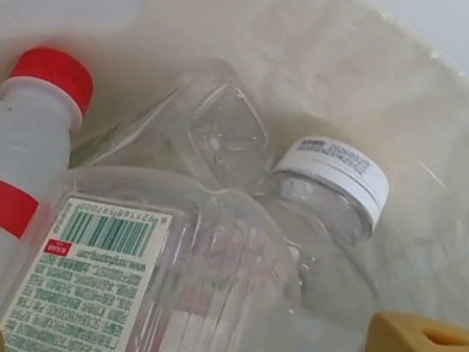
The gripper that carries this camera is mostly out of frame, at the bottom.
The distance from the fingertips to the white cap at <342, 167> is 4.0 inches.
